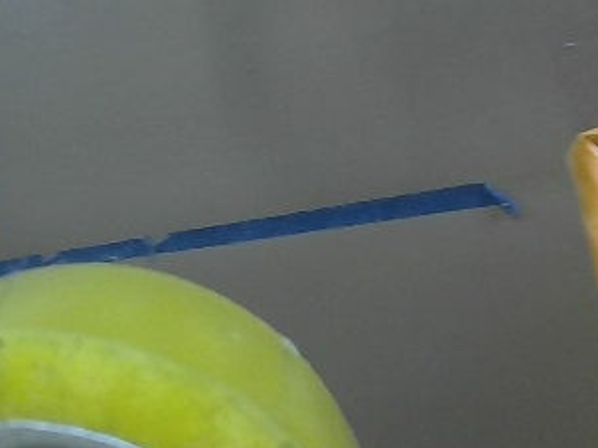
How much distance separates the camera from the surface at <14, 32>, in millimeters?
I'd say 514 mm.
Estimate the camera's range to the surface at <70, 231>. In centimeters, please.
Estimated at 49.8 cm.
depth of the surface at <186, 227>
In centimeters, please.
45.6 cm, roughly.
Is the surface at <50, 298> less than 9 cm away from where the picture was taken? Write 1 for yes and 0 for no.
0
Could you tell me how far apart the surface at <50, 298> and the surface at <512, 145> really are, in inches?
Estimated: 10.7 in.
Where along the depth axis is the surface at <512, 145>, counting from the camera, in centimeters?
It's 36.8 cm away.
